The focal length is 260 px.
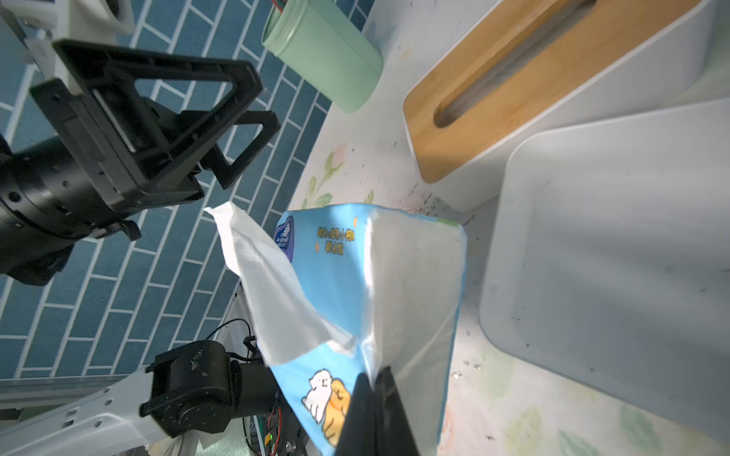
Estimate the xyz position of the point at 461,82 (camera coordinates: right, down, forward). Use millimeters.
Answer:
(80, -123, 219)

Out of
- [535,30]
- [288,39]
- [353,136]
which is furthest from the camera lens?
[353,136]

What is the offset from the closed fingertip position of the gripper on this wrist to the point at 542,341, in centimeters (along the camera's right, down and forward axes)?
(12.0, 1.7, 8.2)

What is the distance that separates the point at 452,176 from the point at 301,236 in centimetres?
13.1

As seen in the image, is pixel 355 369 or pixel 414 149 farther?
pixel 414 149

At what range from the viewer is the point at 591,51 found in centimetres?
15.0

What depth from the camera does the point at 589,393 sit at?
155 millimetres

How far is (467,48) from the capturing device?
0.737ft

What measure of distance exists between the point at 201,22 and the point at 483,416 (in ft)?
2.12

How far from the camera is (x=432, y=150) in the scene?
0.724 ft

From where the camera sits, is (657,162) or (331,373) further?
(657,162)

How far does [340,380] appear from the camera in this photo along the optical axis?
0.10m

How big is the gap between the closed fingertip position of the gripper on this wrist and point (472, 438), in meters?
0.15

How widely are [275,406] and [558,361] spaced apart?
13.44 inches

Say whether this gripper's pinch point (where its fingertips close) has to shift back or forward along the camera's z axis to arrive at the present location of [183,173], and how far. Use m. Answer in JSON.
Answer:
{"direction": "forward", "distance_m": 0.060}

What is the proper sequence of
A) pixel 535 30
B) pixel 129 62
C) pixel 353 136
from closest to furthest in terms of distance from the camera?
pixel 129 62 < pixel 535 30 < pixel 353 136

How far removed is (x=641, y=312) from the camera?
14.8 centimetres

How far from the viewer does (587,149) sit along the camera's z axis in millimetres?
171

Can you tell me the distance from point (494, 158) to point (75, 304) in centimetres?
70.7

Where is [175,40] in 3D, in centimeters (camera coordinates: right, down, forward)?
(-32.3, -30.6, 42.9)

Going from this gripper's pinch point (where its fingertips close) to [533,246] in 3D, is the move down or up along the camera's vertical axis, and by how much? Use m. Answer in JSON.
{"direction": "up", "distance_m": 0.044}

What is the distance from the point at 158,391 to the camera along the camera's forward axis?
28.1 cm

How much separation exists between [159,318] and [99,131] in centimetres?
56.7

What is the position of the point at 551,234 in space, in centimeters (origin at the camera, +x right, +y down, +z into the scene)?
(13.6, -0.1, 19.0)

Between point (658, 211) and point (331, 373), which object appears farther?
point (658, 211)

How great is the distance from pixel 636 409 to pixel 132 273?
0.70m

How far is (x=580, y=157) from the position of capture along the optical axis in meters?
0.18
